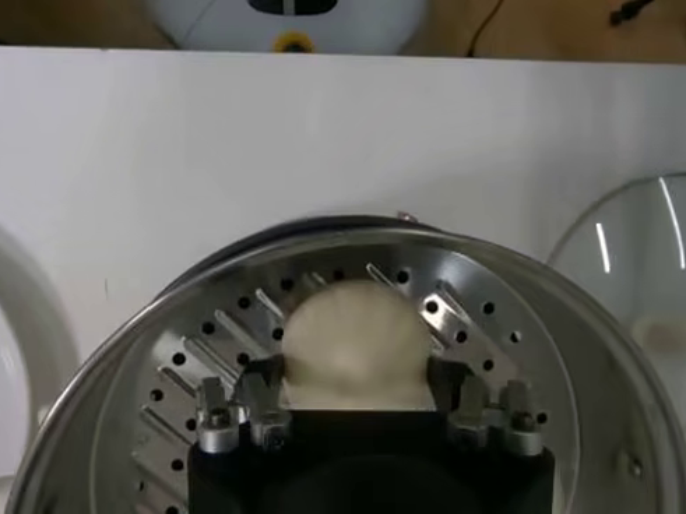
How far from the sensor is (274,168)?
377 mm

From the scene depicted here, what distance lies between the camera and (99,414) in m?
0.226

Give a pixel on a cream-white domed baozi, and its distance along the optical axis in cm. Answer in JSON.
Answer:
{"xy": [352, 342], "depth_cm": 23.1}

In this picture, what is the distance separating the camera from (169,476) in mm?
247

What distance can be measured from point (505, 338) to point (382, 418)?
0.134 metres

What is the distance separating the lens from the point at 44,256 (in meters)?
0.358

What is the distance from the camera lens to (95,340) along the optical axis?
1.218 ft

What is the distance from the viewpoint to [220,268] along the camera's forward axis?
0.170 m

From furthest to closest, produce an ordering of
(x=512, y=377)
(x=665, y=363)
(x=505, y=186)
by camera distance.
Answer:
(x=665, y=363) → (x=505, y=186) → (x=512, y=377)

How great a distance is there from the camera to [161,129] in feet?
1.184

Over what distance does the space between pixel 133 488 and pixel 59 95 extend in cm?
29.0

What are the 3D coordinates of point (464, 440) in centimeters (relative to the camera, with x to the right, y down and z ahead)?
(3.9, 5.9, 14.7)

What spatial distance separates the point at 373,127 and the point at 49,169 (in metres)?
0.261

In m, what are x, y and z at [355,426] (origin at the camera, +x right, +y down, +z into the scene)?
(0.004, 0.057, 0.154)

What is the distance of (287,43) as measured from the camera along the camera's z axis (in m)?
0.820

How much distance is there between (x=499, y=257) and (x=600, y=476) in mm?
169

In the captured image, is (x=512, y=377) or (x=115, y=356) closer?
(x=115, y=356)

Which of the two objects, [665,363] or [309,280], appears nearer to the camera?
[309,280]
